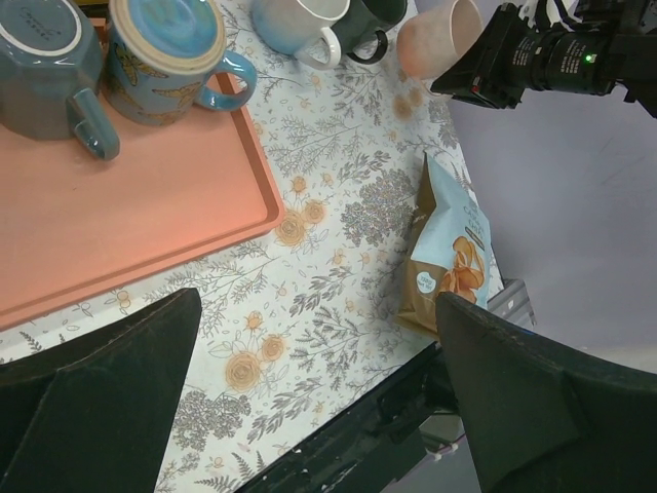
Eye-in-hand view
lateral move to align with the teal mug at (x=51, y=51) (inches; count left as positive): 6.7
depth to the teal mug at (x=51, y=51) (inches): 9.9
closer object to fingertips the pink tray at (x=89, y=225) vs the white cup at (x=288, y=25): pink tray
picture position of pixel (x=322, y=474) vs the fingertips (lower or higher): lower
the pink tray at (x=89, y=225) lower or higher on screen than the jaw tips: higher
